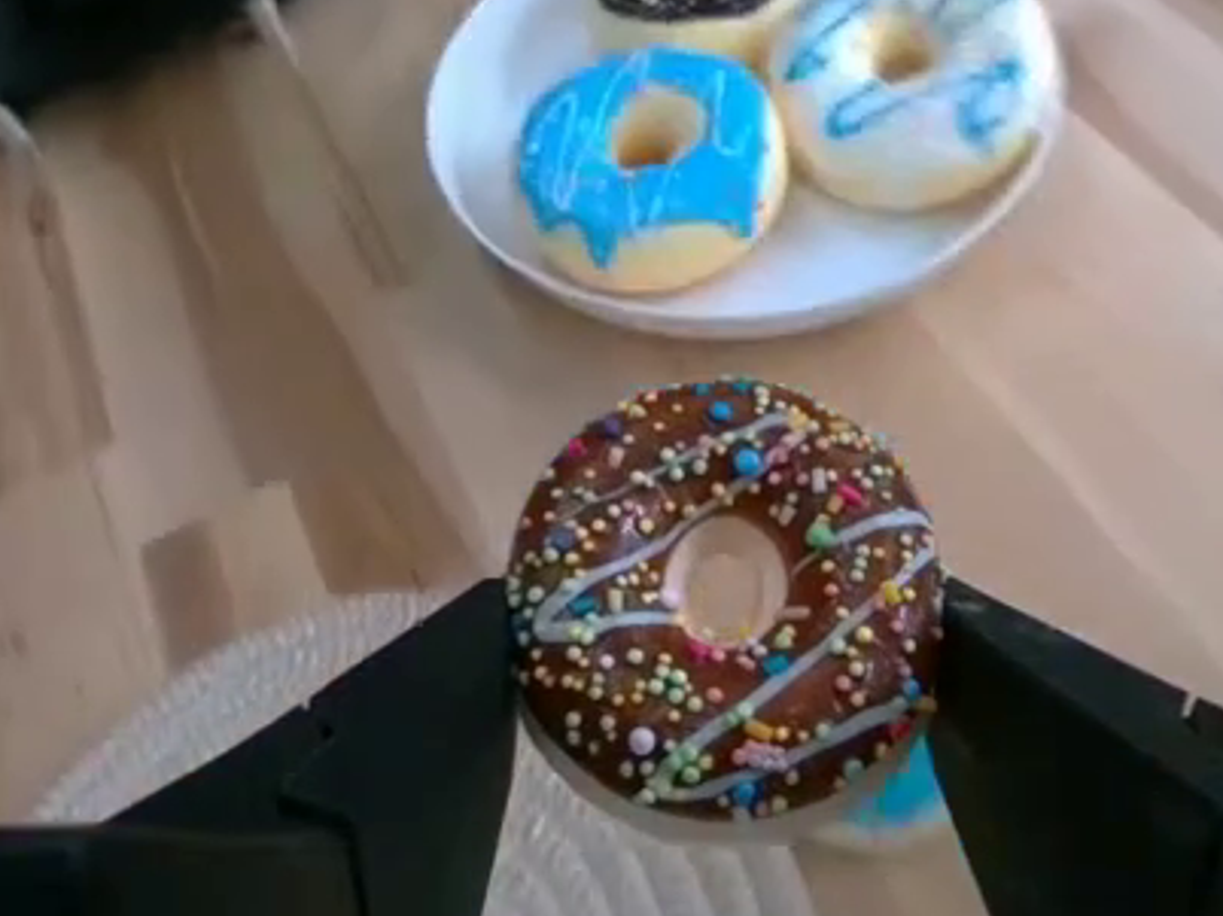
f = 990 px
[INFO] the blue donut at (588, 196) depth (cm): 28.0
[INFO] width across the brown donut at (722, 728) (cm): 4.2
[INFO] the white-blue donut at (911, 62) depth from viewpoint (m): 0.290
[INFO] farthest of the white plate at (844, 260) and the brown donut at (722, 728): white plate
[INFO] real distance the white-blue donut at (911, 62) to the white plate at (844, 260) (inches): 2.5
